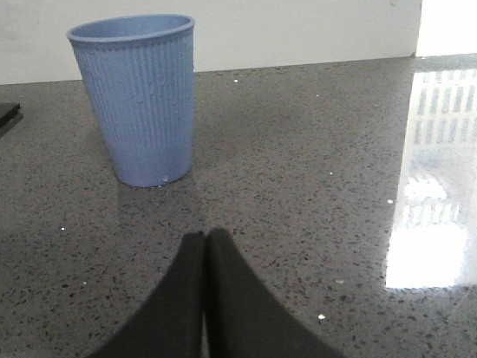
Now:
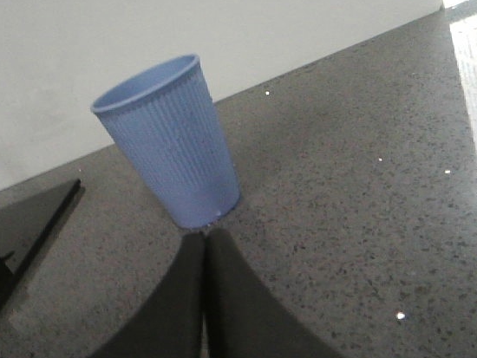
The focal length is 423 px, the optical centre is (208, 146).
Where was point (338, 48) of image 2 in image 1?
[313, 61]
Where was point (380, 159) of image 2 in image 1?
[331, 173]
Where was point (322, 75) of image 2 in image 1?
[292, 81]
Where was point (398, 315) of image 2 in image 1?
[319, 316]
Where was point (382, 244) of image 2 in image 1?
[317, 248]
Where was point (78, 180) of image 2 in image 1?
[18, 105]
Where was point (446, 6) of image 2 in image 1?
[417, 54]
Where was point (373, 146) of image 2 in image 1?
[327, 160]
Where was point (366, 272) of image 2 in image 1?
[298, 270]
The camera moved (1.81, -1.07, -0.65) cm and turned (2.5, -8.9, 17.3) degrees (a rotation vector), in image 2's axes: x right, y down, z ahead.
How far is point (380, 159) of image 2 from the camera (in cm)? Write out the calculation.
Match in image 1: (331, 173)
Lens distortion: small
With the camera's turn undone = (331, 173) rotated by (-2.5, 8.9, -17.3) degrees = (411, 143)
Parallax in x = 411 - 380 = 31 px
Pixels from centre = 411 - 208 = 203 px
Depth = (focal length * move right - pixels from centre * move ahead) / parallax = (423 * 1.81 - 203 * (-0.65)) / 31 = (765.63 - (-131.95)) / 31 = 897.58 / 31 = 29.0 cm
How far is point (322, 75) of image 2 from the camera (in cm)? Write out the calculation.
Match in image 1: (292, 81)
Lens distortion: small
With the camera's turn undone = (292, 81) rotated by (-2.5, 8.9, -17.3) degrees = (340, 65)
Parallax in x = 340 - 322 = 18 px
Pixels from centre = 340 - 208 = 132 px
Depth = (focal length * move right - pixels from centre * move ahead) / parallax = (423 * 1.81 - 132 * (-0.65)) / 18 = (765.63 - (-85.8)) / 18 = 851.43 / 18 = 47.3 cm
